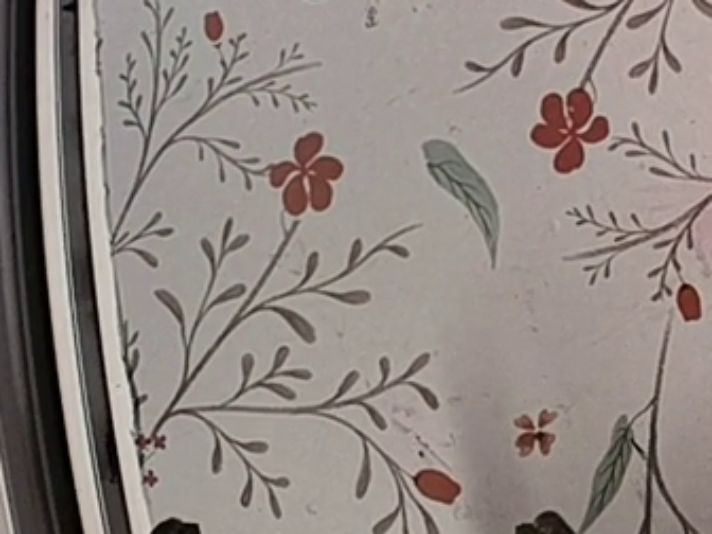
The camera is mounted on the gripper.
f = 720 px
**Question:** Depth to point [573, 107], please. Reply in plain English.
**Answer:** Approximately 158 mm.

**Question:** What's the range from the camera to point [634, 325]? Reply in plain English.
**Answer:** I'd estimate 153 mm.

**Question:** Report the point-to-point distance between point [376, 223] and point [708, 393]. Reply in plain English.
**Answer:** Around 87 mm, point to point.

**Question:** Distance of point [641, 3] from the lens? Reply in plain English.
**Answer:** Roughly 154 mm from the viewpoint.

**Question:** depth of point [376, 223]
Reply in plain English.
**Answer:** Somewhere near 168 mm.

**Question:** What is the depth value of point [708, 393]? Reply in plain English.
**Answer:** The camera is 148 mm from point [708, 393].

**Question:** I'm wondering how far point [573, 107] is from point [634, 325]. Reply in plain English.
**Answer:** I'd say 51 mm.

